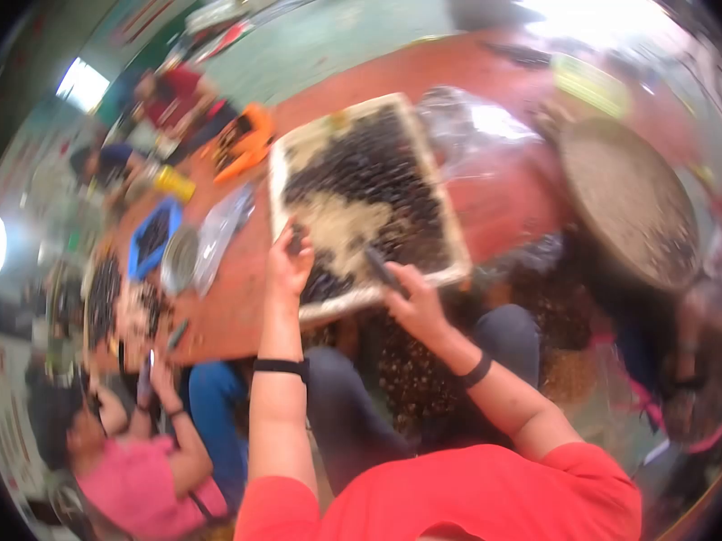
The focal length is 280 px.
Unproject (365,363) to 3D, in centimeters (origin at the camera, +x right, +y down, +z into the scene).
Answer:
(1.8, 35.2, 101.1)

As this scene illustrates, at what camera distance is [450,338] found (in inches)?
15.04

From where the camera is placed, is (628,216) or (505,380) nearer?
(505,380)

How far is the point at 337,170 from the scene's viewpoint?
70.4cm

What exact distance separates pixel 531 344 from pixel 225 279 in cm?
79.8

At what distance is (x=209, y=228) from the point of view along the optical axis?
72.4 cm

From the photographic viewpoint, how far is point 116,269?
102.7 cm

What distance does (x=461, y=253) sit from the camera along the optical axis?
56.1 centimetres

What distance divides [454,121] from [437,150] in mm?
96

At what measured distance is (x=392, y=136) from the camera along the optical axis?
67.9 centimetres

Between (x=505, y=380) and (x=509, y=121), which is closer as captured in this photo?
(x=505, y=380)

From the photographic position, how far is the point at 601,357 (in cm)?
49.1

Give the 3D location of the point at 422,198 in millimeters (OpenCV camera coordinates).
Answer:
(142, -166, 615)

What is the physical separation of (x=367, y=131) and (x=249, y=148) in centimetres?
43.4

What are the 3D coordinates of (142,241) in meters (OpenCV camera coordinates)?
(-0.969, -0.132, 0.946)

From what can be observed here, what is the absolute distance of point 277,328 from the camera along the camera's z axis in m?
0.425

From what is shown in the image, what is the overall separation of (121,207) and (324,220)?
1.503 m

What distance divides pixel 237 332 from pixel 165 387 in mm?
330

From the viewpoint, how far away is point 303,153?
77.7 cm

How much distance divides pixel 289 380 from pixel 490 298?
761 millimetres
